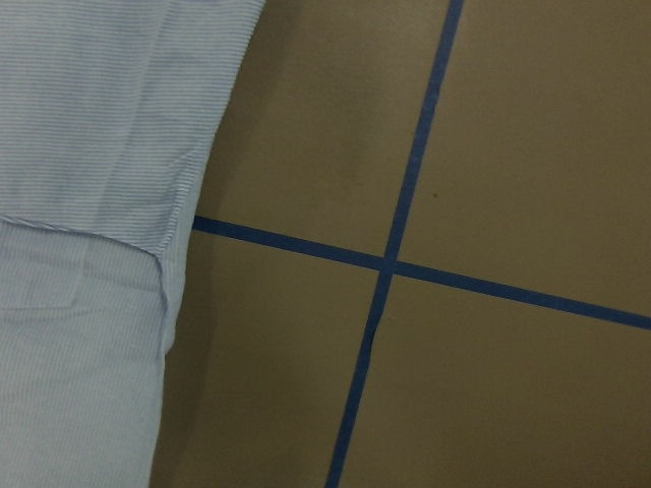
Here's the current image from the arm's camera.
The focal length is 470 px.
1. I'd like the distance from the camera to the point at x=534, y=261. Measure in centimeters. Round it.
About 35 centimeters.
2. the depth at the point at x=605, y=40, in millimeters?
About 342 millimeters.
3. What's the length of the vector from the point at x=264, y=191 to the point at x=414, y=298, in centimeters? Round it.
About 13 centimeters.
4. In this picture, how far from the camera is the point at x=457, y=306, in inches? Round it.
About 14 inches.
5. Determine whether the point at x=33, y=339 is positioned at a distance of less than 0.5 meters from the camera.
Yes.
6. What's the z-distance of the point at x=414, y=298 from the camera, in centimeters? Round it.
About 34 centimeters.
